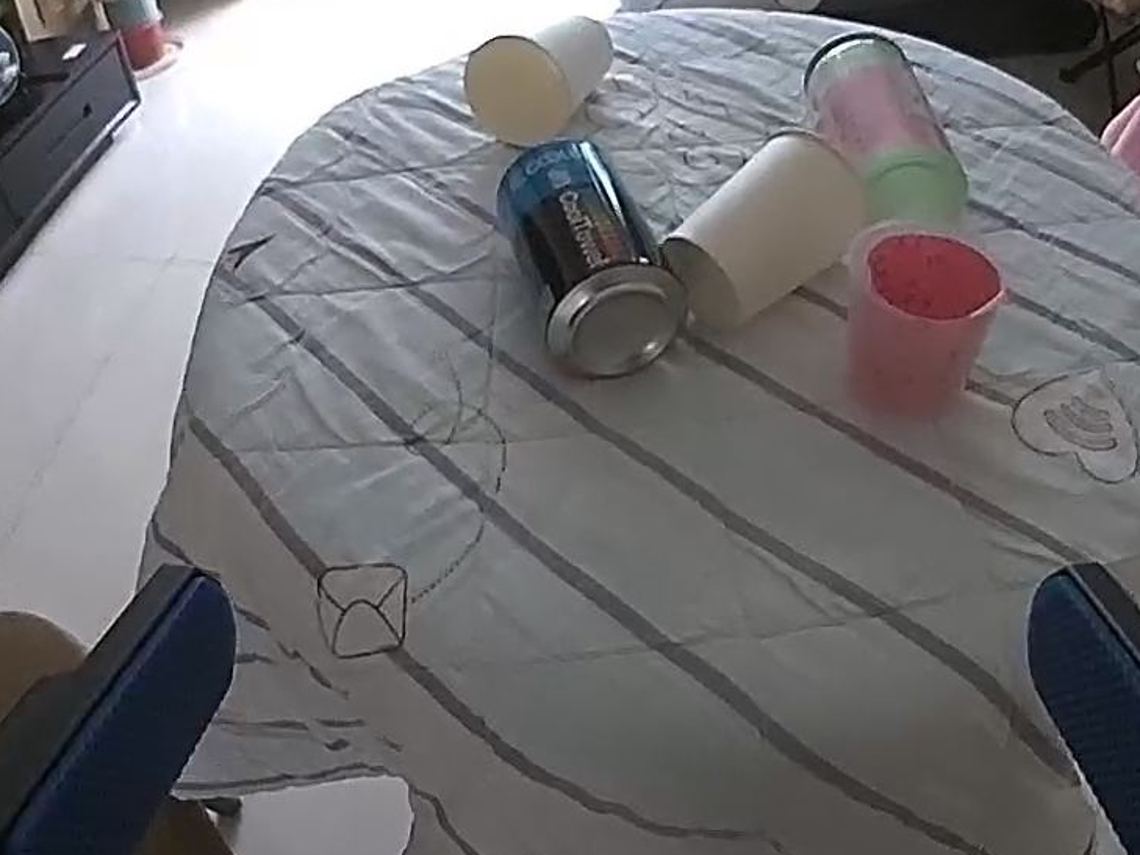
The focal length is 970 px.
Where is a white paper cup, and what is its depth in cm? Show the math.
Location: (788, 214)
Opposite edges: (691, 305), (845, 162)
Apparent span = √((845 - 691)² + (305 - 162)²) = 210 px
Actual span ≈ 10.0 cm
Distance from the camera = focal length × actual span / apparent span = 970 × 10.0 / 210 = 46.2 cm
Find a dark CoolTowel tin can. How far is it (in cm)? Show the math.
Location: (571, 221)
Opposite edges: (540, 285), (641, 225)
Apparent span = √((641 - 540)² + (285 - 225)²) = 117 px
Actual span ≈ 5.1 cm
Distance from the camera = focal length × actual span / apparent span = 970 × 5.1 / 117 = 42.3 cm
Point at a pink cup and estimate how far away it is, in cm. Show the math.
Location: (937, 277)
Opposite edges: (925, 225), (925, 416)
Apparent span = 416 - 225 = 191 px
Actual span ≈ 8.3 cm
Distance from the camera = focal length × actual span / apparent span = 970 × 8.3 / 191 = 42.2 cm
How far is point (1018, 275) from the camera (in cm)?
47.6
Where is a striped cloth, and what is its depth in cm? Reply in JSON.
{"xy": [685, 644], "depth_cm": 33.2}
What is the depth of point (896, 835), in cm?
32.8
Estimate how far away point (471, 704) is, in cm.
32.7
